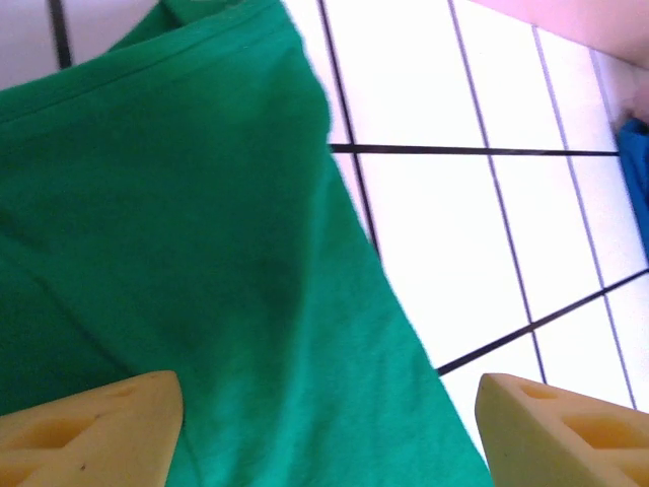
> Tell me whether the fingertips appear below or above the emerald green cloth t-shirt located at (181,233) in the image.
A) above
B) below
B) below
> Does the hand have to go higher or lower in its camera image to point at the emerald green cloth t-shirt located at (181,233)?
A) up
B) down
A) up
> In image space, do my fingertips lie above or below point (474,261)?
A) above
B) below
B) below
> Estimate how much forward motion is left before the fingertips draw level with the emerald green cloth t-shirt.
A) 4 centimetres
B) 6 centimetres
A) 4 centimetres
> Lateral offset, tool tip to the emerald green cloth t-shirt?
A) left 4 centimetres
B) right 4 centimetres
A) left 4 centimetres
